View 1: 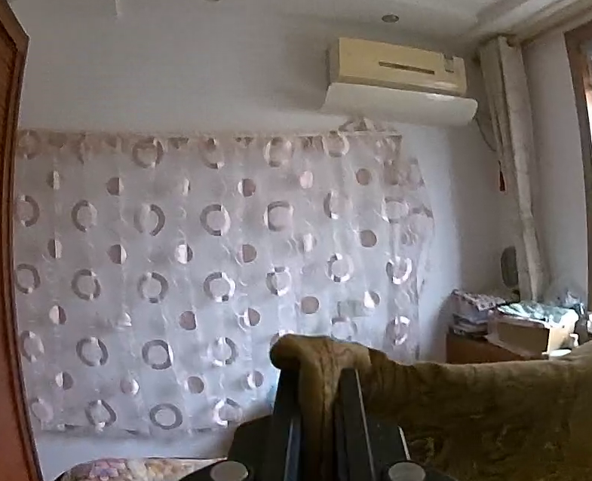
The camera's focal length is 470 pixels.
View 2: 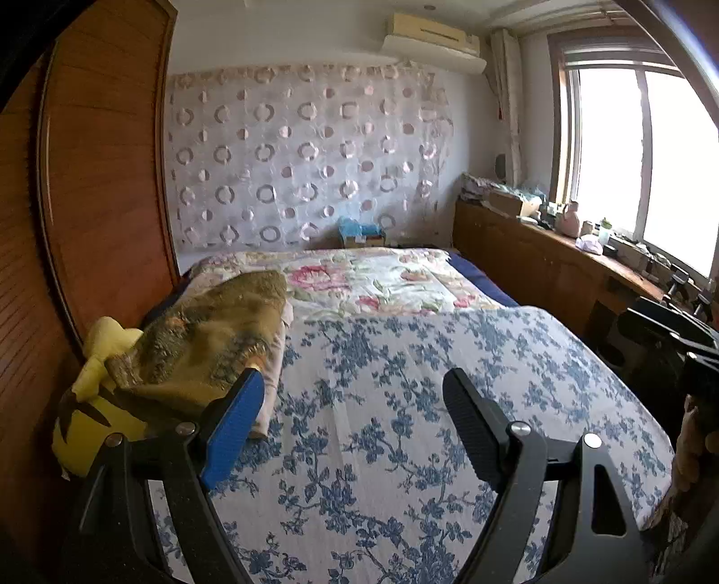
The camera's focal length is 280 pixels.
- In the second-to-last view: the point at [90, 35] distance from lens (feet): 6.6
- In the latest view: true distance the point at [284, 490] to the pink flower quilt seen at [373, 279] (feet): 3.5
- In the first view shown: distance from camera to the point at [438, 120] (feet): 7.8
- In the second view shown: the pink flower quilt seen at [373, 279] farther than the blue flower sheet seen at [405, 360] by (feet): 2.8
